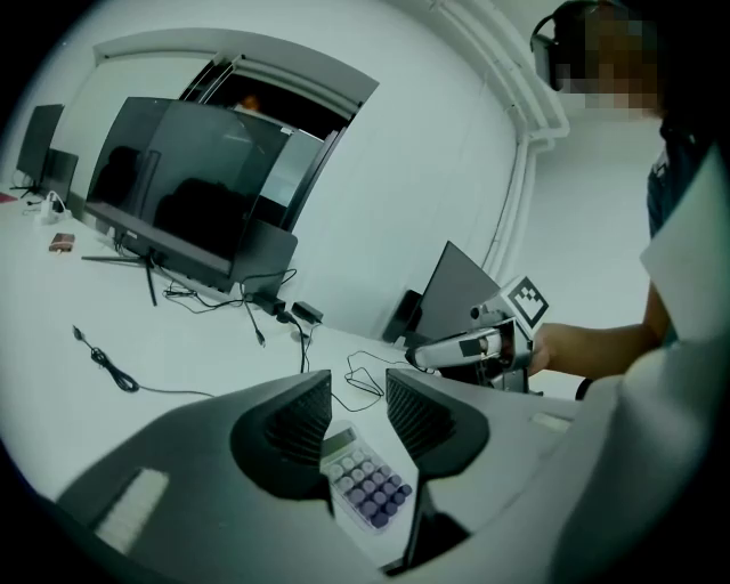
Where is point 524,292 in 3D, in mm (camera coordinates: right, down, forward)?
(207, 3, 174)

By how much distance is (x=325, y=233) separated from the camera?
0.594m

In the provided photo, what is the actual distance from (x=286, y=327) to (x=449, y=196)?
94.0 cm

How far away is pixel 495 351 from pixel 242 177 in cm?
52.6

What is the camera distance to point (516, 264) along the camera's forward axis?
101.0 centimetres

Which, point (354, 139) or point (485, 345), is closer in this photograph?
point (485, 345)

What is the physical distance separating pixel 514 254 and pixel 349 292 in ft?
4.056

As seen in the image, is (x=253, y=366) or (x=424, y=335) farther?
(x=424, y=335)

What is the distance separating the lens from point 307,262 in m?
0.596

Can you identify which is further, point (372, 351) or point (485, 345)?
point (372, 351)

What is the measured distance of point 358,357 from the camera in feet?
1.682

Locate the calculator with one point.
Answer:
(362, 480)

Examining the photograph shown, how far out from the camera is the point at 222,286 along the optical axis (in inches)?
17.05

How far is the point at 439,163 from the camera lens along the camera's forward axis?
2.276ft

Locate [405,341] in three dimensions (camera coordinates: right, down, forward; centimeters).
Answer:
(18.7, 22.5, 72.5)

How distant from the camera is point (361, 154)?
1.811 feet

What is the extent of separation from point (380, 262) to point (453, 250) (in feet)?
0.967

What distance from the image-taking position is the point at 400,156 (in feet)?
2.018
